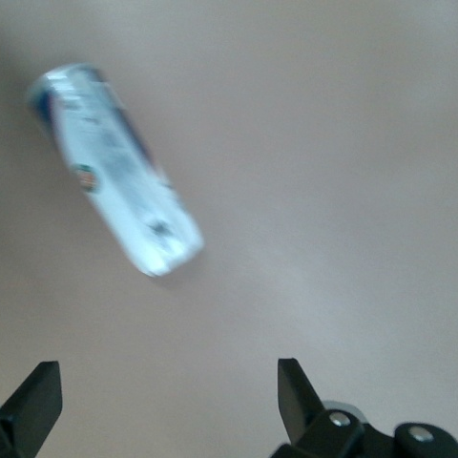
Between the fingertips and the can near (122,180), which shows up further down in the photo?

The fingertips are further down in the photo.

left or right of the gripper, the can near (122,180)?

To reach the can near (122,180), the hand has to go left.

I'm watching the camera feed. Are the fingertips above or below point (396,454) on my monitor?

In the picture, the fingertips are above point (396,454).

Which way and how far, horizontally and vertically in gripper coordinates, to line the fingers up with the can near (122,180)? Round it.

The alignment correction needed for the can near (122,180) in the end effector's frame is 5cm to the left and 8cm up.

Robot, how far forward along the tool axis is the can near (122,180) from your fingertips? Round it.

In the pointing direction, the distance still to close between the jaws and the can near (122,180) is 19cm.

